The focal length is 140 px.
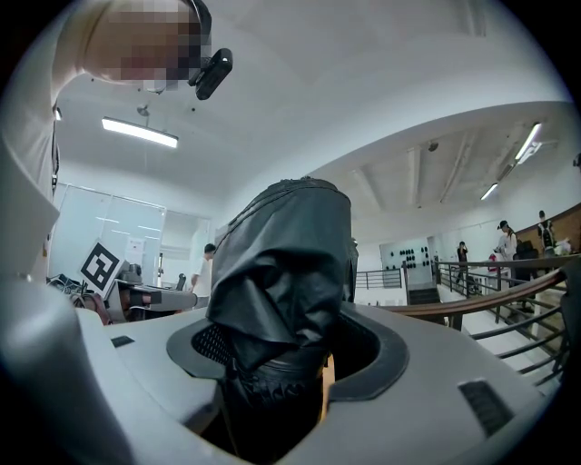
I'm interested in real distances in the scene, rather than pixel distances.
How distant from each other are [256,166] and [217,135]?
115.1cm

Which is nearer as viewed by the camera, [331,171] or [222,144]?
[331,171]

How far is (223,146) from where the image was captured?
242.1cm

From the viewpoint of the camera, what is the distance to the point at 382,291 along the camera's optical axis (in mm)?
5009

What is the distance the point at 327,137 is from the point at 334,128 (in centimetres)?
12.6

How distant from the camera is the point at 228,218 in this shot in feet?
8.137

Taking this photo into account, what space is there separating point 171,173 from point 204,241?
1684mm

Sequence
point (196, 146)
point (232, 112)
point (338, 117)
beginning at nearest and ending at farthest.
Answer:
1. point (338, 117)
2. point (232, 112)
3. point (196, 146)

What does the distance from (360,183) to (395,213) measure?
9.635 feet

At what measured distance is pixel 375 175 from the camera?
337.7 cm

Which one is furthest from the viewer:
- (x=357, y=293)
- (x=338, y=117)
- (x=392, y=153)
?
(x=357, y=293)

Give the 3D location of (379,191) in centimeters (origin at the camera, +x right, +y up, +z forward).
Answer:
(301.6, 141.7, 406.4)

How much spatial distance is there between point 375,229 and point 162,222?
23.928 ft

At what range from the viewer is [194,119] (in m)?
1.719

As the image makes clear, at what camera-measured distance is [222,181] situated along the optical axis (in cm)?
302.0

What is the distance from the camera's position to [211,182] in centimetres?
281.5

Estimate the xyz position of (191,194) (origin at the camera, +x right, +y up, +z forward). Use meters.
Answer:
(-2.107, 0.811, 2.484)

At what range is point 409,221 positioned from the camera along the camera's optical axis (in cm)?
476.3

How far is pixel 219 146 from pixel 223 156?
286mm

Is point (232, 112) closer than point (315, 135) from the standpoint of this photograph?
No

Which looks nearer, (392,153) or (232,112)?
(392,153)

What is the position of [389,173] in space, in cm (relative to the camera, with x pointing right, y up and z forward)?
(281.6, 168.0, 322.5)

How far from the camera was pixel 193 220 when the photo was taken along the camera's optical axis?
8.570ft
